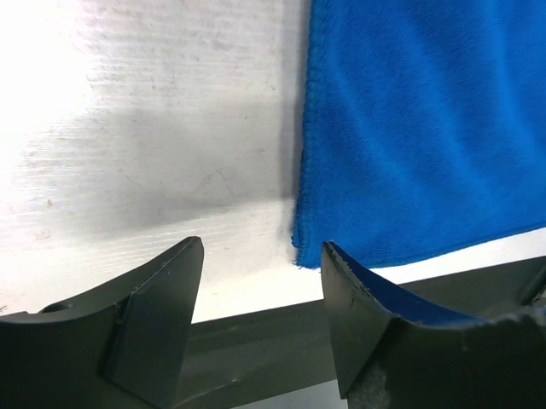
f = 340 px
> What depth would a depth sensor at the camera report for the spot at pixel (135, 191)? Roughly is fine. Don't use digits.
fifteen centimetres
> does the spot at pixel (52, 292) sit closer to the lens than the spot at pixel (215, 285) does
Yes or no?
yes
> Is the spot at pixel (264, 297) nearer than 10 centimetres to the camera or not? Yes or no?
no
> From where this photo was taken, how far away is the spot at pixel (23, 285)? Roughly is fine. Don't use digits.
sixteen centimetres
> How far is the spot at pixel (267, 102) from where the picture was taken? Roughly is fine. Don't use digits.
fourteen centimetres
